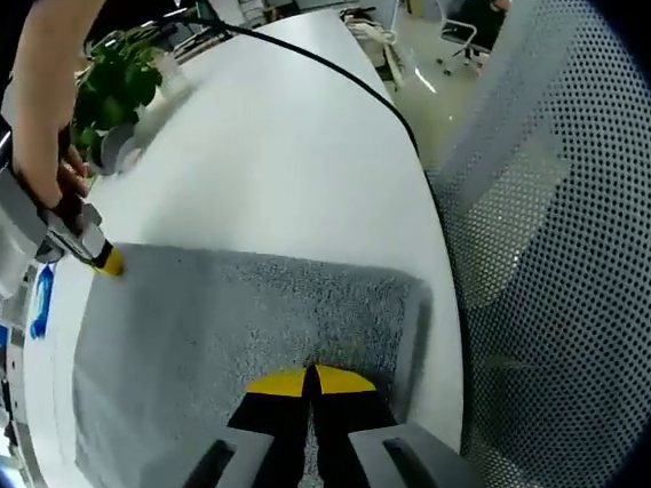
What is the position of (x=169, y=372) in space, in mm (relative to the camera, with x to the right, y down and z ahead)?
(-121, 97, 139)

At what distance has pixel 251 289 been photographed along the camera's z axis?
0.481 feet

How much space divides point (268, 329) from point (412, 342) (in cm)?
8.1

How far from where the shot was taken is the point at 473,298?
137mm

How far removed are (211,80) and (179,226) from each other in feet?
1.60

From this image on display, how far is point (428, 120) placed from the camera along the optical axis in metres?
1.27

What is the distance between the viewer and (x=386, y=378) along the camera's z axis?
10.7 centimetres

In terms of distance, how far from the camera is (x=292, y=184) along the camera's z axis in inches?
7.48

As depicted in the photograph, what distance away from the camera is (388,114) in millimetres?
213

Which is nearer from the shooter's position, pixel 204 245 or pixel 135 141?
pixel 204 245

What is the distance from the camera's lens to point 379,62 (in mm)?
706

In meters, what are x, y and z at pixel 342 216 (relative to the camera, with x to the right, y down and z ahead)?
(0.012, -0.019, 0.165)

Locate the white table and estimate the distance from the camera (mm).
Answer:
(272, 128), 241 mm

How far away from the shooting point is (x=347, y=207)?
0.549 ft

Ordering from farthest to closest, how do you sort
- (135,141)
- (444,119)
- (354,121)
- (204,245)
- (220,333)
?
(444,119) > (135,141) > (354,121) > (204,245) > (220,333)

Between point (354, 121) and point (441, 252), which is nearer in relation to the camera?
point (441, 252)

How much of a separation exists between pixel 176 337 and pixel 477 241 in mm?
229

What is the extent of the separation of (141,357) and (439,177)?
0.29m

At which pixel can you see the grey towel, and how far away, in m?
(239, 324), 0.140 m
